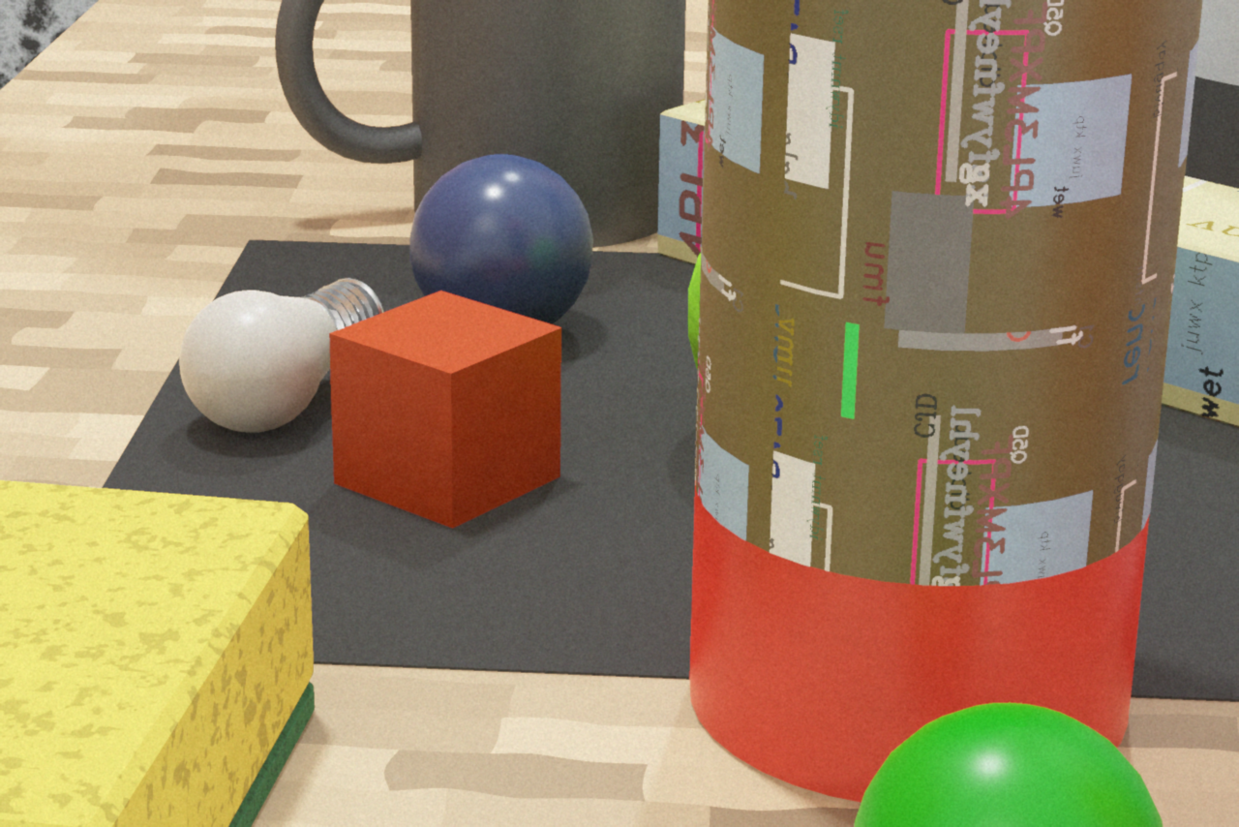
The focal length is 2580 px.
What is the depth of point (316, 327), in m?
0.550
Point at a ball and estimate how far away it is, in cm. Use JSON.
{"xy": [503, 237], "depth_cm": 57.9}
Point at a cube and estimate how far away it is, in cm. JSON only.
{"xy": [445, 407], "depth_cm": 50.1}
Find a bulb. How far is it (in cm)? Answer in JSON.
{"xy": [266, 352], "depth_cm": 53.5}
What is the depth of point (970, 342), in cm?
38.4
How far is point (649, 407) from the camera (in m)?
0.569
